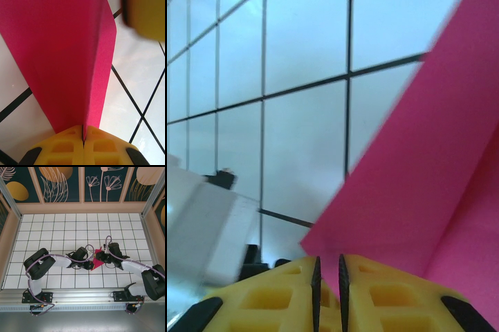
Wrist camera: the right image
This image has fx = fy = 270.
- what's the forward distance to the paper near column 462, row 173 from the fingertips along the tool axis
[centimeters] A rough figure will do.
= 3
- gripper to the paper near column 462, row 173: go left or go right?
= right
